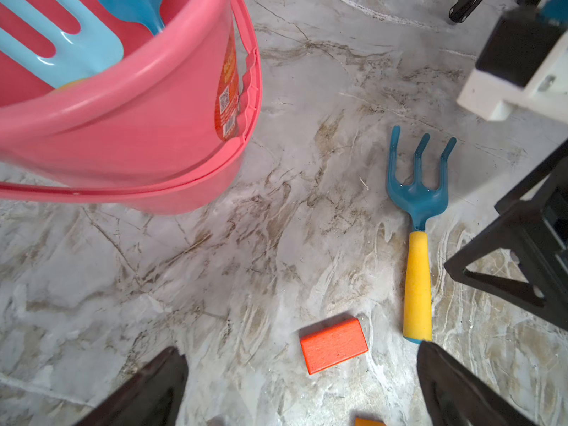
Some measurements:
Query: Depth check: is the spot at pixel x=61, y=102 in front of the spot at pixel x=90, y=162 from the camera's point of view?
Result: yes
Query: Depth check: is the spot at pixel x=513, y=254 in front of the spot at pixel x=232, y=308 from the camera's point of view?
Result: yes
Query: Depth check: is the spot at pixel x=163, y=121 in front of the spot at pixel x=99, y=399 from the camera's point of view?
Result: yes
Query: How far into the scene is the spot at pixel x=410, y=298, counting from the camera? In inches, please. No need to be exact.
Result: 9 inches
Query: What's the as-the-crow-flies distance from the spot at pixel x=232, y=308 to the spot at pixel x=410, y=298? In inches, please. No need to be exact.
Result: 7 inches
